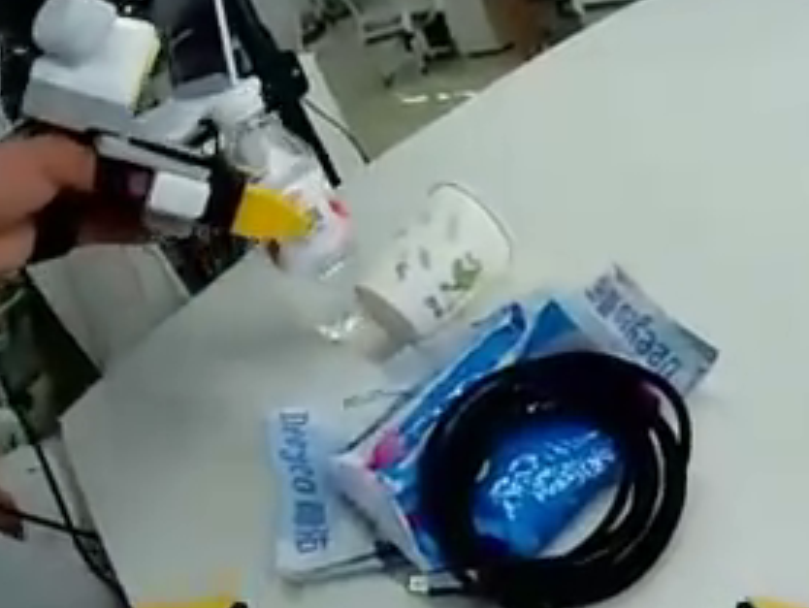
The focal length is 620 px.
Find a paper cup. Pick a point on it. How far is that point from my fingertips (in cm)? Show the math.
Where the fingertips would meet: at (525, 586), depth ≈ 12.8 cm
Paper cup: at (449, 257), depth ≈ 34.2 cm
Ahead = object depth − fingertip depth = 34.2 − 12.8 = 21.4 cm
Right of the fingertips ≈ -2.5 cm
Down from the fingertips ≈ -9.9 cm
Distance = √(ahead² + right² + down²) = √(21.4² + (-2.5)² + (-9.9)²) = 23.7 cm
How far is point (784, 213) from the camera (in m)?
0.344
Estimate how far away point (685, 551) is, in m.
0.208
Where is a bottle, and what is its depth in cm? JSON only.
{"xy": [318, 263], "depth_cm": 35.5}
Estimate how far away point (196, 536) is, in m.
0.301
